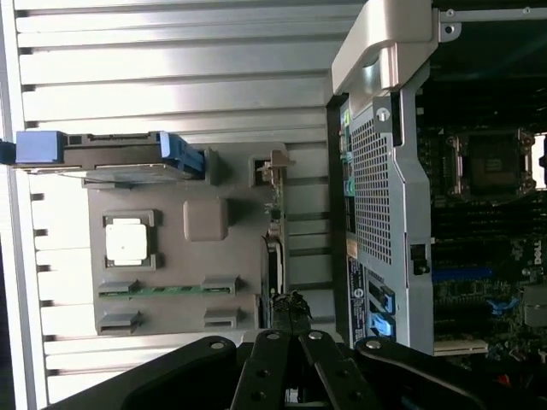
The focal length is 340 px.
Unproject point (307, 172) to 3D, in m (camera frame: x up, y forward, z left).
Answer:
(0.041, 0.378, -0.039)

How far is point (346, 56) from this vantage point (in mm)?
270

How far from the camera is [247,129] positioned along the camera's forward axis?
14.72 inches

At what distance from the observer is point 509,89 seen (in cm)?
35.9

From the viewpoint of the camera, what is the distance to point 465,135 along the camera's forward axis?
36.1cm

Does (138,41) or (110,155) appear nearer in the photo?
(110,155)

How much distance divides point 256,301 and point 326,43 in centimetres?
29.1

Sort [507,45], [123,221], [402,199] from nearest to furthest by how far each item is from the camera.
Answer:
1. [402,199]
2. [507,45]
3. [123,221]

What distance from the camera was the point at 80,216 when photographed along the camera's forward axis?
37.2 centimetres

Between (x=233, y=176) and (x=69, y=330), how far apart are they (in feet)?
0.840

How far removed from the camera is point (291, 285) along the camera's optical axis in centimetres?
38.3

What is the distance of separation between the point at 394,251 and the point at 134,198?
0.896ft

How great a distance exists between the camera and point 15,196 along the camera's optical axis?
1.212 ft

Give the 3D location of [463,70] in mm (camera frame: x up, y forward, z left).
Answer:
(140, 336, -192)

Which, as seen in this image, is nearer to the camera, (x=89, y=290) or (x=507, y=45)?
(x=507, y=45)

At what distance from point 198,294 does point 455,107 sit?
0.337 m

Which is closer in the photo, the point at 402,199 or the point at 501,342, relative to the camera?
the point at 402,199

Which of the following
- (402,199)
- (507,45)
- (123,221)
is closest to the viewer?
(402,199)

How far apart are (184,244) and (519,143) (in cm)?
38.2

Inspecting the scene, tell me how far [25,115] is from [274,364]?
417 millimetres

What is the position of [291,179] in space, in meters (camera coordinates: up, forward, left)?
(0.033, 0.378, -0.020)

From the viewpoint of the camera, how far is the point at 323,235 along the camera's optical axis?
1.250 feet

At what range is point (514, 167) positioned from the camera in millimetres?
363
